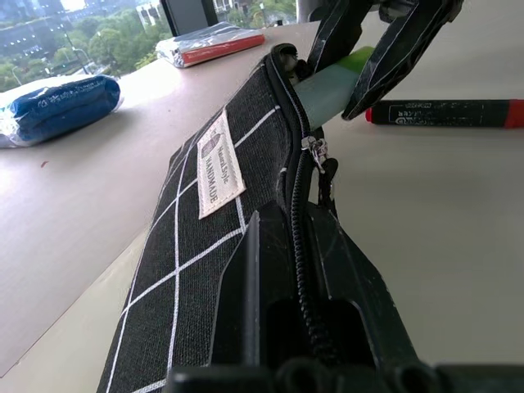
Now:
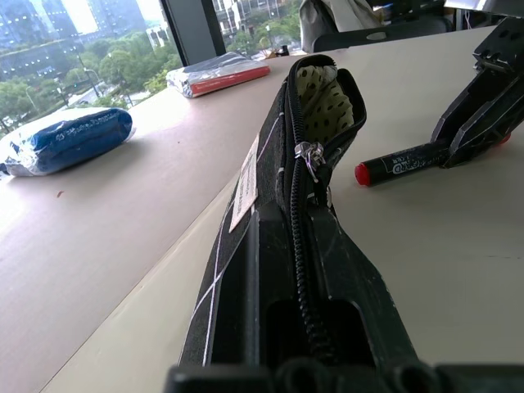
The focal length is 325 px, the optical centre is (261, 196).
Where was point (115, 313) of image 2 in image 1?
[99, 279]
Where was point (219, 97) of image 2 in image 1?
[211, 66]
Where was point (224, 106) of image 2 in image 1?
[217, 74]
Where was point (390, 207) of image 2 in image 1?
[395, 164]
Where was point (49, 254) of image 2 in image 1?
[31, 222]
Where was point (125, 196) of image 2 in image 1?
[113, 163]
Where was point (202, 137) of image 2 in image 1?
[194, 105]
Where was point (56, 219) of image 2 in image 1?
[39, 188]
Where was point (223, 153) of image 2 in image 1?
hidden
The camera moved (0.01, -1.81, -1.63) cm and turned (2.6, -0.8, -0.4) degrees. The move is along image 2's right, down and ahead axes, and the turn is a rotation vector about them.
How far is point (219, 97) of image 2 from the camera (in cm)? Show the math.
Same point in image 1: (211, 66)
Lens distortion: small
With the camera's turn undone = (211, 66) rotated by (-2.6, 0.8, 0.4) degrees = (217, 83)
Disparity in y = 83 - 97 = -14 px
Pixels from centre = 83 - 196 = -113 px
Depth = (focal length · move down - pixels from centre · move ahead) / disparity = (325 · (-1.81) - (-113) · (-1.63)) / (-14) = (-588.25 - 184.19) / (-14) = -772.44 / (-14) = 55.2 cm
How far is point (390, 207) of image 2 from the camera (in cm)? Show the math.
Same point in image 1: (395, 164)
Lens distortion: small
With the camera's turn undone = (395, 164) rotated by (-2.6, 0.8, 0.4) degrees = (400, 180)
Disparity in y = 180 - 207 = -27 px
Pixels from centre = 180 - 196 = -16 px
Depth = (focal length · move down - pixels from centre · move ahead) / disparity = (325 · (-1.81) - (-16) · (-1.63)) / (-27) = (-588.25 - 26.08) / (-27) = -614.33 / (-27) = 22.8 cm
